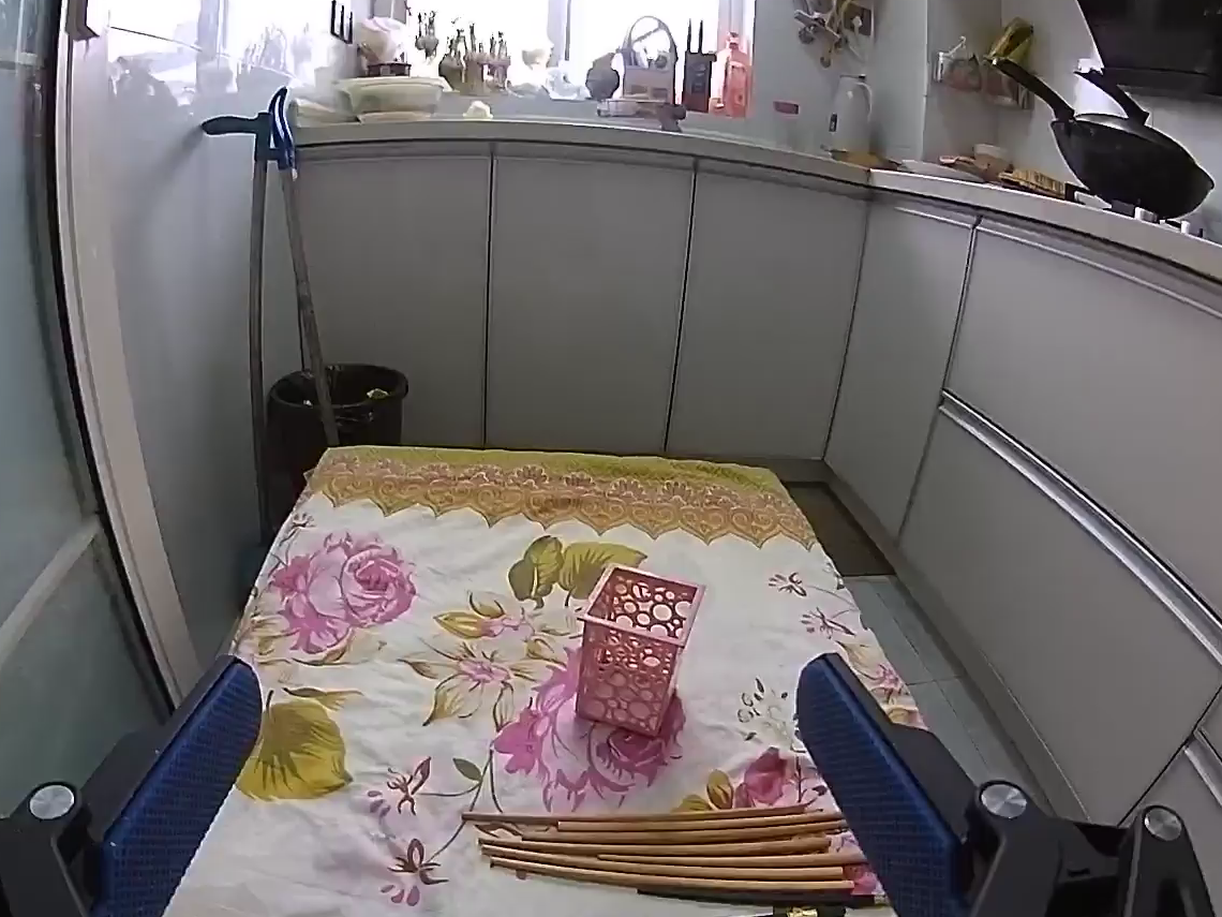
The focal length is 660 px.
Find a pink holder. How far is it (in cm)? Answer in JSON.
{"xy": [642, 680], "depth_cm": 45.8}
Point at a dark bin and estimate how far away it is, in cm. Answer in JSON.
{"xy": [369, 400], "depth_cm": 110.7}
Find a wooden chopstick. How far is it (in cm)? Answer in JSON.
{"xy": [511, 864], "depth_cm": 36.8}
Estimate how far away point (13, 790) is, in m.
0.306
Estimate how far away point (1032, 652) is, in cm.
74.0
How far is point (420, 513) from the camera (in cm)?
73.7
